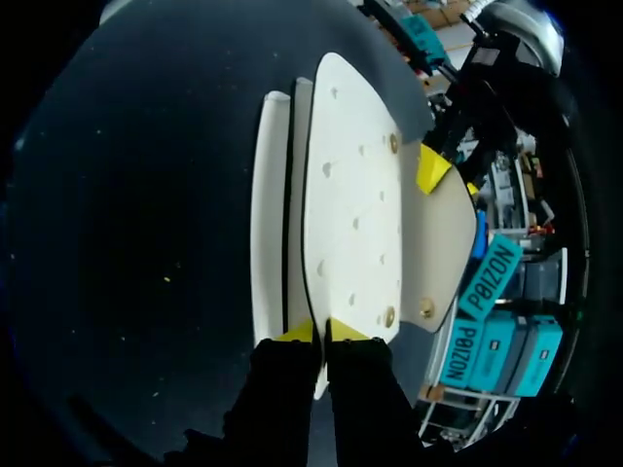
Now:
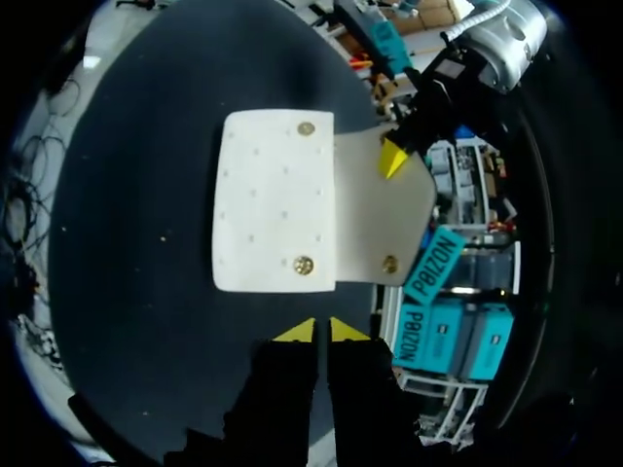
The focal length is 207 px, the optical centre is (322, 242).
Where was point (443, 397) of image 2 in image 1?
[475, 410]
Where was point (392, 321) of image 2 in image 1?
[444, 339]
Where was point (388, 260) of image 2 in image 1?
moved
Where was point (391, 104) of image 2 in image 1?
[429, 103]
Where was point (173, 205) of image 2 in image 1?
[188, 211]
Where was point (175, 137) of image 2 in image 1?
[196, 92]
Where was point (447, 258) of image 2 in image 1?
[504, 268]
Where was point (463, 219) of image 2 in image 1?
[504, 223]
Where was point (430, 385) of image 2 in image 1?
[464, 397]
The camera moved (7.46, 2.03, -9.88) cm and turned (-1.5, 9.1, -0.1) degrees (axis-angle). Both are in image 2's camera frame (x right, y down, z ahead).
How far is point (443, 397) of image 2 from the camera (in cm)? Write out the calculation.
Match in image 1: (475, 410)
Lens distortion: too large to triangulate
Depth by eye ≈ 192.6 cm
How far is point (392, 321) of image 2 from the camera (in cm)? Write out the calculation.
Match in image 1: (444, 339)
Lens distortion: too large to triangulate
Depth by eye ≈ 90.4 cm
